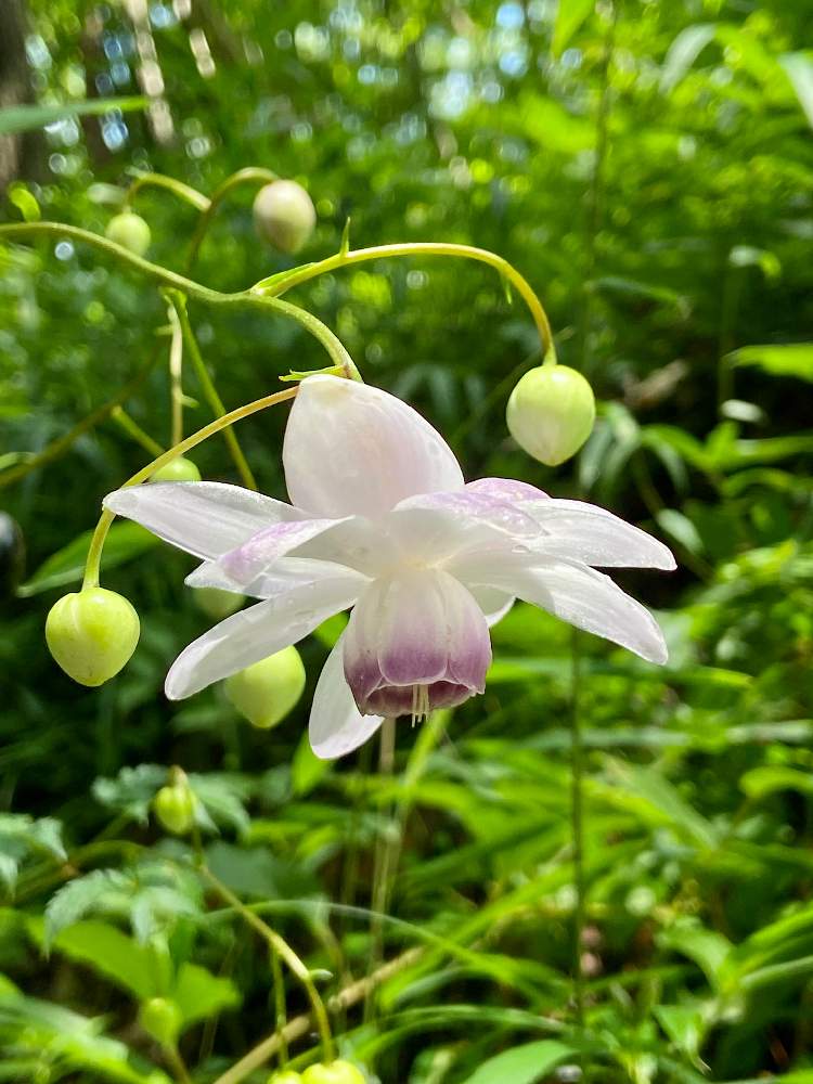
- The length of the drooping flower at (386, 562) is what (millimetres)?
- Approximately 38mm
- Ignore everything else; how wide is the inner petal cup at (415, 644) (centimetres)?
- Approximately 1.0cm
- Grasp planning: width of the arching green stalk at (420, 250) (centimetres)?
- Approximately 0.1cm
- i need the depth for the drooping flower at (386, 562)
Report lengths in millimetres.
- Approximately 99mm
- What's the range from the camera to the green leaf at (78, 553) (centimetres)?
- Approximately 12.7cm
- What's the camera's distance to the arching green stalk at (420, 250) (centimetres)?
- Approximately 9.9cm
